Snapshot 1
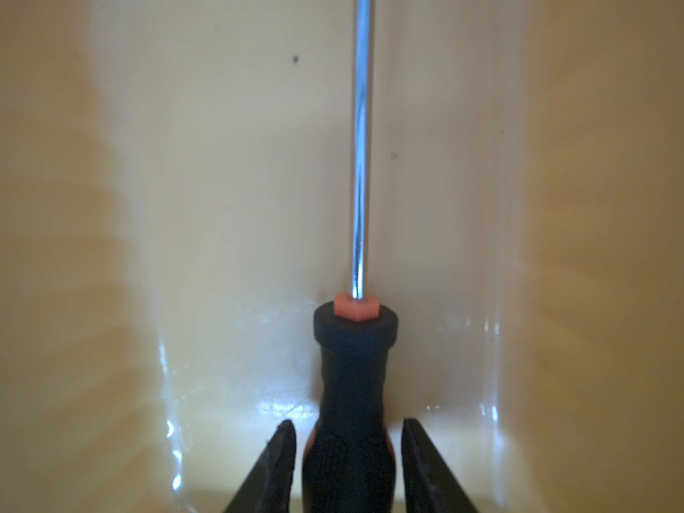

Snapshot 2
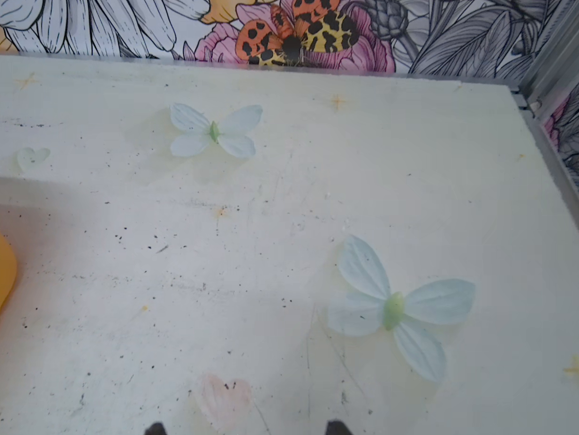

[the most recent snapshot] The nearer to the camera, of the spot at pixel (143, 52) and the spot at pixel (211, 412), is the spot at pixel (211, 412).
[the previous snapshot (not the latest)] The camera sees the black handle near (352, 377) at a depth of 8.3cm.
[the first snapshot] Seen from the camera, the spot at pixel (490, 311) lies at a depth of 10.0cm.
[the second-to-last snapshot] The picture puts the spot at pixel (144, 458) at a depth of 11.1cm.
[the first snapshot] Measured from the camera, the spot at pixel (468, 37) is 8.8cm away.
